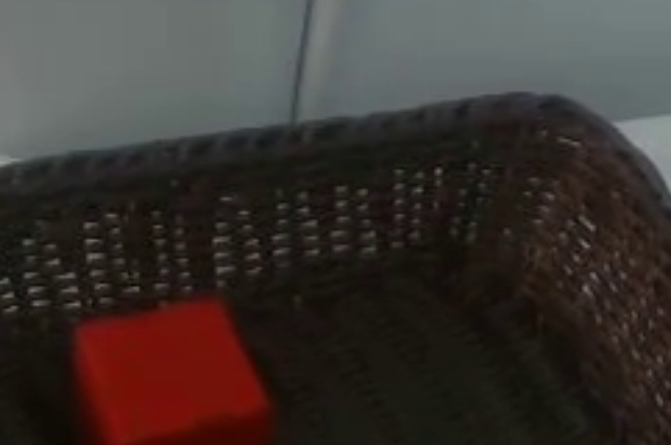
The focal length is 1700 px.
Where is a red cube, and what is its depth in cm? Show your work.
Pixel: (176, 415)
Endpoints: (85, 431), (266, 397)
Size in pixels = √((266 - 85)² + (431 - 397)²) = 184 px
Actual size ≈ 5.7 cm
Distance from the camera = focal length · actual size / size in pixels = 1700 · 5.7 / 184 = 52.7 cm
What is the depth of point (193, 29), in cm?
67.6
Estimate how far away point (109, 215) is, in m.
0.590
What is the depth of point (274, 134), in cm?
60.6
